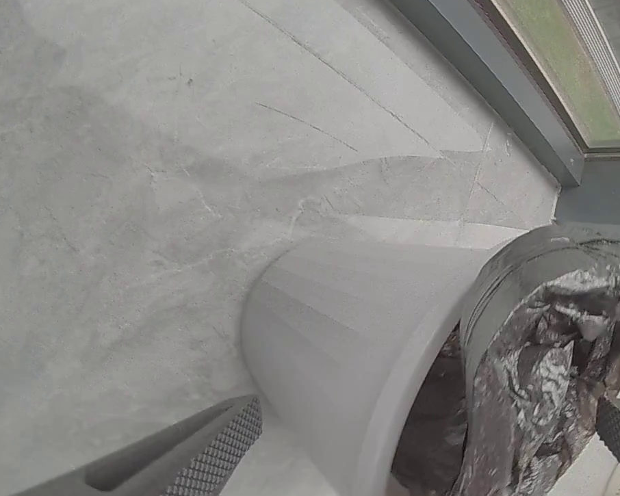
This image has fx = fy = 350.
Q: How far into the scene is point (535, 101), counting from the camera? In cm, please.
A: 42.9 cm or so.
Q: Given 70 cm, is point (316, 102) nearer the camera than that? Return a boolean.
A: true
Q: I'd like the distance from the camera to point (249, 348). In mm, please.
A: Its depth is about 311 mm.
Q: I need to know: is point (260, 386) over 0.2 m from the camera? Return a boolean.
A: true
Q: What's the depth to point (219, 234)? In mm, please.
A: Somewhere near 322 mm.
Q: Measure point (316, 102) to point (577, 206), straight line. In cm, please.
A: That's roughly 52.8 cm.
